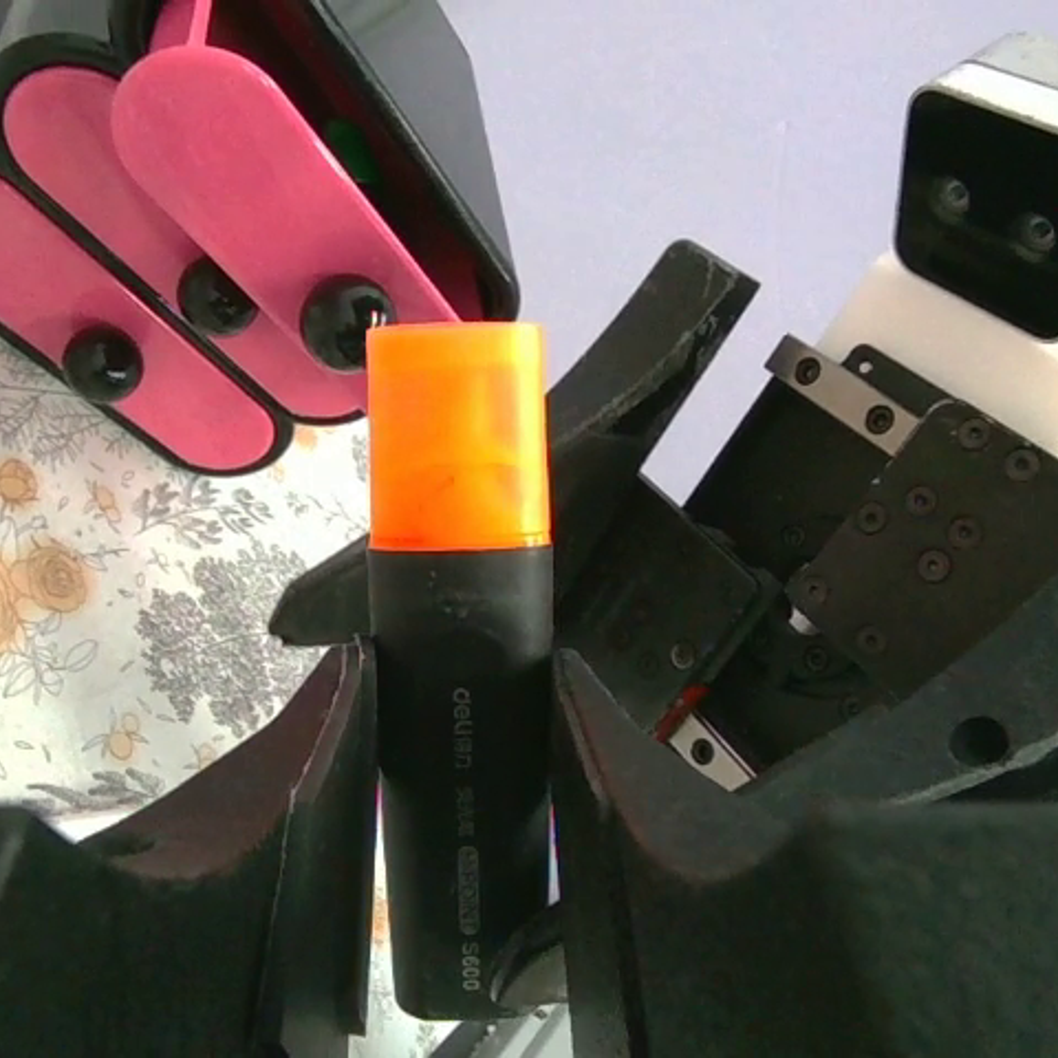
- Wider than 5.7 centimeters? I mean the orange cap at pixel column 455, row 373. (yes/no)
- No
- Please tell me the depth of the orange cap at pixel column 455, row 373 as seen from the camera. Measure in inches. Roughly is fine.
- The orange cap at pixel column 455, row 373 sits about 5 inches away.
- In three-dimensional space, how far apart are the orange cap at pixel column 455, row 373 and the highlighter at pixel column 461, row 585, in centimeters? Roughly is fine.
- It comes to 3 centimeters.
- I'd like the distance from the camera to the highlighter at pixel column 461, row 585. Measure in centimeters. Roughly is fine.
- 14 centimeters or so.
